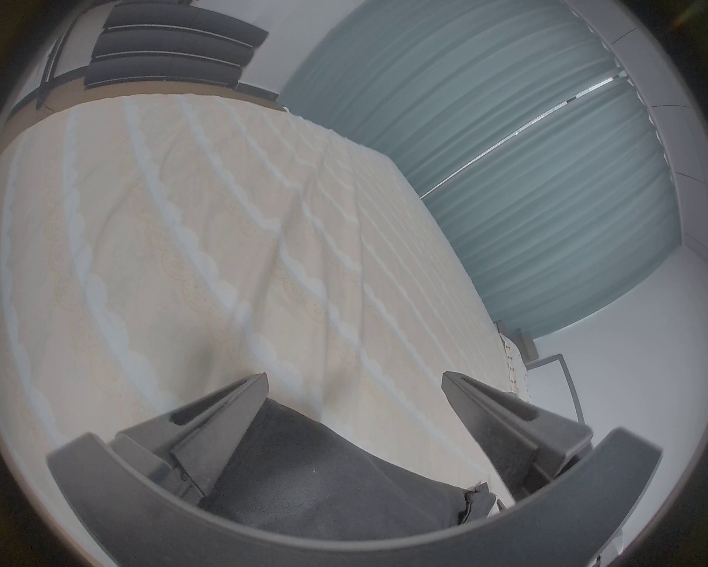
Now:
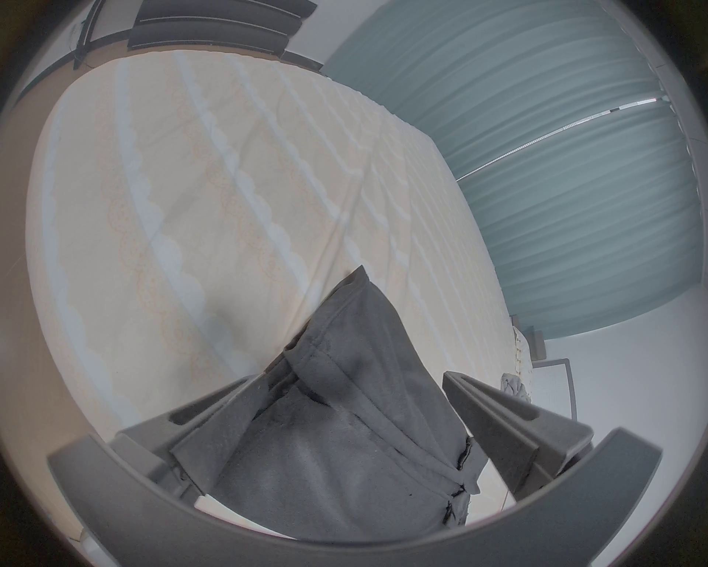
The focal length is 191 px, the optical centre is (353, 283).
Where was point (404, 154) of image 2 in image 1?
[355, 180]
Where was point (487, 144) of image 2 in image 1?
[449, 155]
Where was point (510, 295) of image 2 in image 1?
[493, 302]
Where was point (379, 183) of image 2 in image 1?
[314, 228]
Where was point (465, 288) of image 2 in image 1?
[443, 325]
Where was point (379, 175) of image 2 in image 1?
[314, 216]
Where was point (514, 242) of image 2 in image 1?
[489, 249]
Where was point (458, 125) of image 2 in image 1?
[418, 139]
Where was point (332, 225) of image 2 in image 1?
[224, 324]
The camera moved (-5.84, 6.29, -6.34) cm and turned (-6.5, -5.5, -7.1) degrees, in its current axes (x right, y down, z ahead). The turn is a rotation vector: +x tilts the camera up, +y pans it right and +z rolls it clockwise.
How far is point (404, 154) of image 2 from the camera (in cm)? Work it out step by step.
In image 1: (355, 180)
Lens distortion: too large to triangulate
Depth by eye ≈ 42.1 cm
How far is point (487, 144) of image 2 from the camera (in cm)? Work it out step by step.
In image 1: (449, 155)
Lens distortion: too large to triangulate
Depth by eye ≈ 100.2 cm
